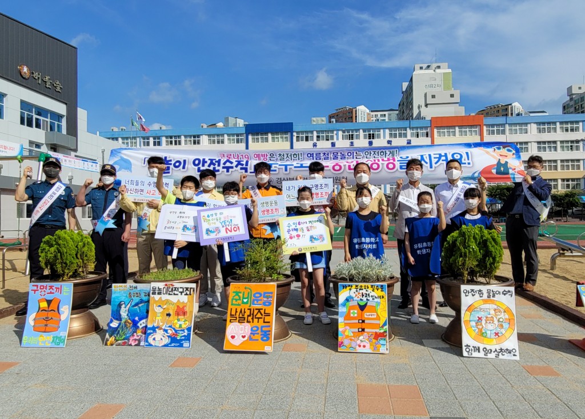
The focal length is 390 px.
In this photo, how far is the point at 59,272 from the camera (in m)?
4.50

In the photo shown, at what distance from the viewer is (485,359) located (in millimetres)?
3693

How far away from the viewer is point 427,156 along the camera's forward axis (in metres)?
7.66

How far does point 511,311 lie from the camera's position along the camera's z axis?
3.80m

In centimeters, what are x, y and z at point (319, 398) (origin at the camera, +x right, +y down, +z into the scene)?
(20, 143, 293)

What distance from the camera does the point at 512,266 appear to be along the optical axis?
6430 mm

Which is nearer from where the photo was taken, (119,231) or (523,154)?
(119,231)

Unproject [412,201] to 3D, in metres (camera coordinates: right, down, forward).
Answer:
(1.64, -0.11, 5.33)

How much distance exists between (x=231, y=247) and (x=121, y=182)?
1.89 metres

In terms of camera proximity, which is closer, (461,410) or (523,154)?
(461,410)

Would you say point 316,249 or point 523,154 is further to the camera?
point 523,154

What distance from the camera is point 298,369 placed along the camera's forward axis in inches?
139

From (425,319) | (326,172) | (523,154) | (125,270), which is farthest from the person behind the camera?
(523,154)

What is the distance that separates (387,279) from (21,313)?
196 inches

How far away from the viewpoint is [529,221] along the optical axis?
19.5 feet

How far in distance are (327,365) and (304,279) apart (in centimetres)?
143

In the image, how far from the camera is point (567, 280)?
7.77 metres

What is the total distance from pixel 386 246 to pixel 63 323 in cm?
1375

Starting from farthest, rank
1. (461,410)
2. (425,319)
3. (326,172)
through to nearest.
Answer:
(326,172), (425,319), (461,410)

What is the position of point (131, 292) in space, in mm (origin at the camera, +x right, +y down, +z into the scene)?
(-1769, 915, 4285)

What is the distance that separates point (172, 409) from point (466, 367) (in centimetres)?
252

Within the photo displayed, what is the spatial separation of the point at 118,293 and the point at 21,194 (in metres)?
2.65

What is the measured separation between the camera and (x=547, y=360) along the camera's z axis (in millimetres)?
3639
